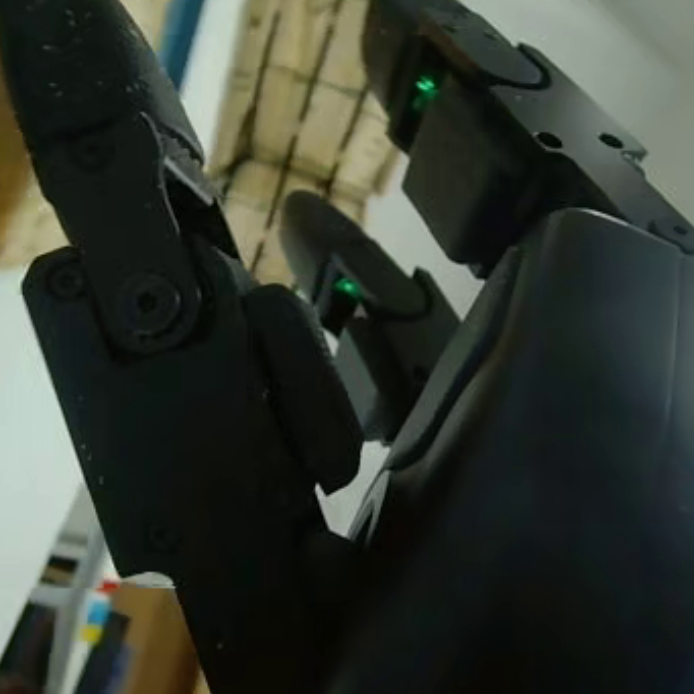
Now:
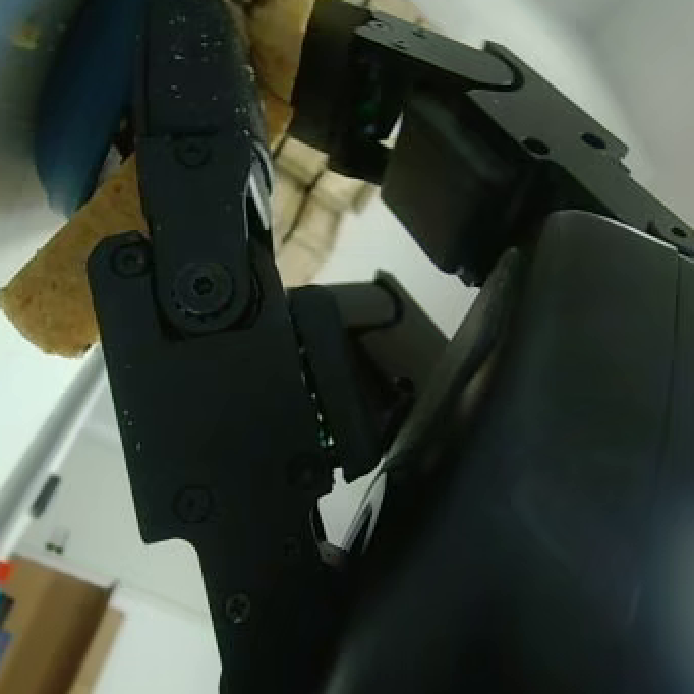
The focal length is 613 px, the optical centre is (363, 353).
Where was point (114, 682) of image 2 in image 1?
hidden
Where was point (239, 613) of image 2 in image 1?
on the gripper
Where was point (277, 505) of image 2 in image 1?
on the gripper
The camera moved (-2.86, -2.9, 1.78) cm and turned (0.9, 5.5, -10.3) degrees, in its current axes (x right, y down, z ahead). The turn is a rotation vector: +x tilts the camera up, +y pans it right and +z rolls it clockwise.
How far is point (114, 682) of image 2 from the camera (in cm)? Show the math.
In image 1: hidden, so can't triangulate
Depth by eye ~ 272.9 cm
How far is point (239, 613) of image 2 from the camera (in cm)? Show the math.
In image 1: it moves with the camera, so can't triangulate
Depth by eye ~ 7.0 cm
